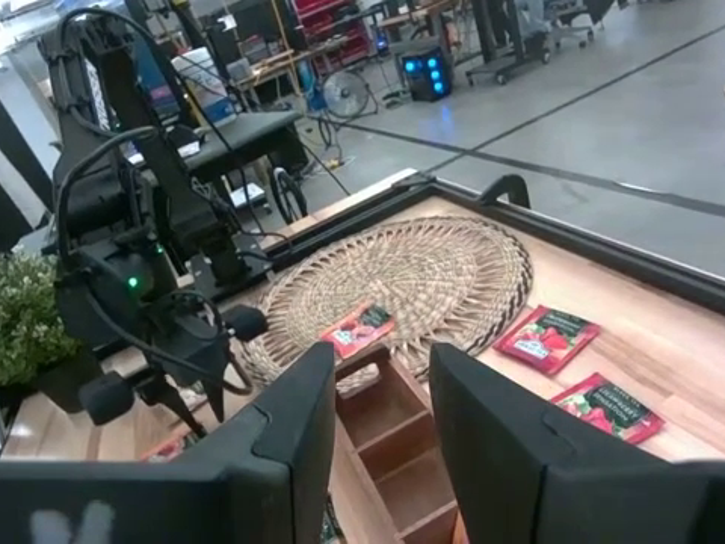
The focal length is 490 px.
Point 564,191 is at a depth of 8.3 feet.
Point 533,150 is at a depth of 10.2 feet.
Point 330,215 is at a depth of 2.9 feet.
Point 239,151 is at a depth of 3.7 feet.
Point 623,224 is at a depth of 7.0 feet.
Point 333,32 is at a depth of 16.1 feet.
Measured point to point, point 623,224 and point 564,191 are 1.5 feet apart.
